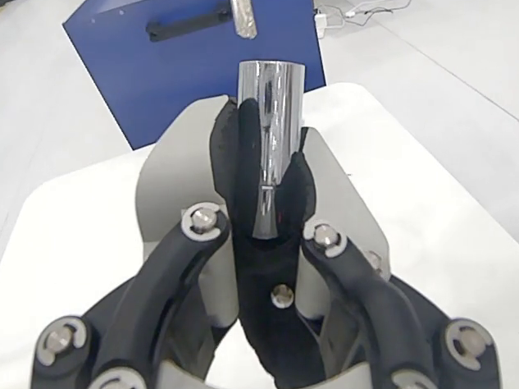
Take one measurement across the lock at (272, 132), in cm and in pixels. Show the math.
Actual size ≈ 5.4 cm
Edges: (272, 61), (272, 238)
Size in pixels = 238 − 61 = 177 px
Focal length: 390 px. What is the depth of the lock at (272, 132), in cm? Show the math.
Depth = focal length × actual size ÷ size in pixels = 390 × 5.4 ÷ 177 = 11.9 cm
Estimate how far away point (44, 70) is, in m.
2.938
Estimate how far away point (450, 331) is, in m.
0.074
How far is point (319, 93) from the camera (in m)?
0.686
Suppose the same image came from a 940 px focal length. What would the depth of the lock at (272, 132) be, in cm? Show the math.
Depth = focal length × actual size ÷ size in pixels = 940 × 5.4 ÷ 177 = 28.7 cm
